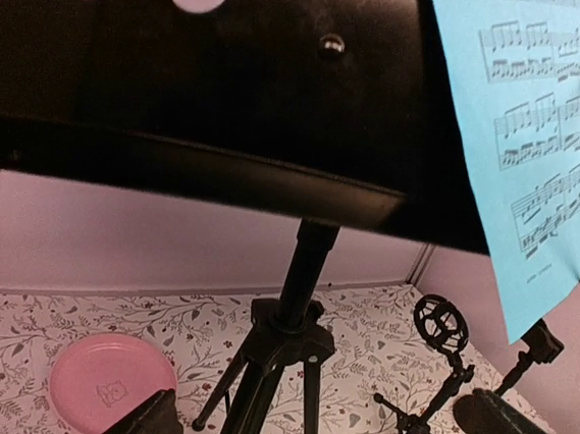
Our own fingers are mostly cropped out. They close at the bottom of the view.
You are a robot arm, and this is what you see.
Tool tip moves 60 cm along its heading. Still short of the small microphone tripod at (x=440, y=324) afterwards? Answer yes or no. No.
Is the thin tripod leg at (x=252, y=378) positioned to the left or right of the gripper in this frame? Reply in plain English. From the hand's current position, the thin tripod leg at (x=252, y=378) is to the left.
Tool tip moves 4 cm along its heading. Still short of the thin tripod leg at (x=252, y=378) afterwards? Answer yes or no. Yes.
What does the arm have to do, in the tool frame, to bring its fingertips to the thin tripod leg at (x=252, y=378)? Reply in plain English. The TCP reaches the thin tripod leg at (x=252, y=378) after a tool-frame translation of 4.7 cm to the left, 8.5 cm down and 8.8 cm forward.
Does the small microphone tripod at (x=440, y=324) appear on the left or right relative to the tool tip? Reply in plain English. To center on the small microphone tripod at (x=440, y=324), the arm must translate right.
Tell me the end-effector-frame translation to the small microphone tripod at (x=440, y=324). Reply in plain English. The hand-frame displacement from the fingertips to the small microphone tripod at (x=440, y=324) is 15.9 cm to the right, 21.1 cm down and 29.2 cm forward.
